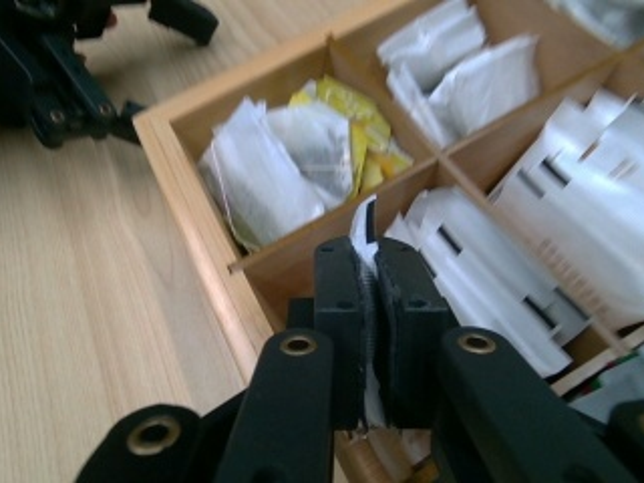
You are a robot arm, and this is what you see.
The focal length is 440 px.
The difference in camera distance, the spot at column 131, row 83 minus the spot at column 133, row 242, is 7 centimetres.
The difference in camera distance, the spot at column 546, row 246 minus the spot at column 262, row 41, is -18 centimetres.
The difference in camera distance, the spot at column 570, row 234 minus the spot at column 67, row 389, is -8 centimetres.
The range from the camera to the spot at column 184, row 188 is 15 centimetres.
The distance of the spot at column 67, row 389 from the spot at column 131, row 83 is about 20 centimetres.
